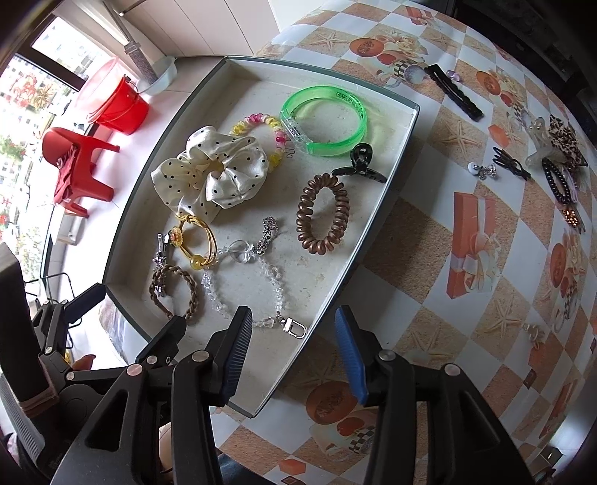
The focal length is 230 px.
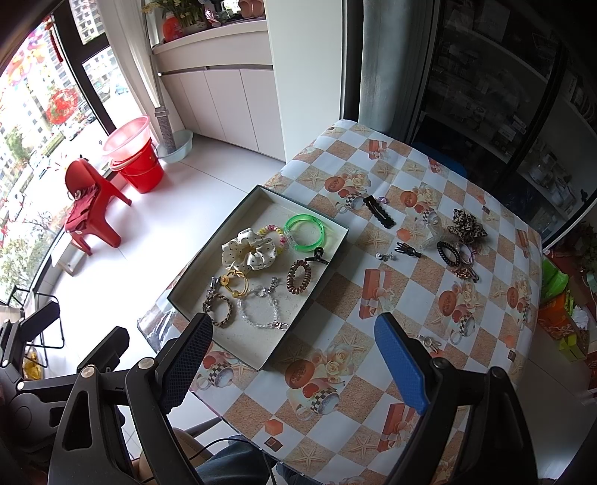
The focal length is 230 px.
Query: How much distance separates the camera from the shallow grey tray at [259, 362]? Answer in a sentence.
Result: The camera's distance to the shallow grey tray at [259, 362] comes out to 0.342 m.
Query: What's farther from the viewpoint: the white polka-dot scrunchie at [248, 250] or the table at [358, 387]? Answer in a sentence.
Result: Measured from the camera, the farther of the white polka-dot scrunchie at [248, 250] and the table at [358, 387] is the white polka-dot scrunchie.
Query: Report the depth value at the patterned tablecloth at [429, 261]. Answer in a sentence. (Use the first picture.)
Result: The patterned tablecloth at [429, 261] appears at a camera distance of 0.163 m.
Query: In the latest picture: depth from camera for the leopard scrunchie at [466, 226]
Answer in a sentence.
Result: The leopard scrunchie at [466, 226] has a depth from the camera of 0.385 m.
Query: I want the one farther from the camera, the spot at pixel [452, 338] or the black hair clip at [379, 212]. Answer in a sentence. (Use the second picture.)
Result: Between the spot at pixel [452, 338] and the black hair clip at [379, 212], the one lying at greater depth is the black hair clip at [379, 212].
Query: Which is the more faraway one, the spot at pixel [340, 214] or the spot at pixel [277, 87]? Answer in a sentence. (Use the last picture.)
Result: Given the spot at pixel [340, 214] and the spot at pixel [277, 87], the farther one from the lens is the spot at pixel [277, 87].
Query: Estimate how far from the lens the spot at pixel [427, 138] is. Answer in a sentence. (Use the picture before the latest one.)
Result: The distance from the camera to the spot at pixel [427, 138] is 0.168 m.
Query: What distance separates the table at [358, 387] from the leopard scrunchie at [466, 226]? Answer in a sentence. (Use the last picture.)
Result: The 3D distance between the table at [358, 387] and the leopard scrunchie at [466, 226] comes to 0.389 m.
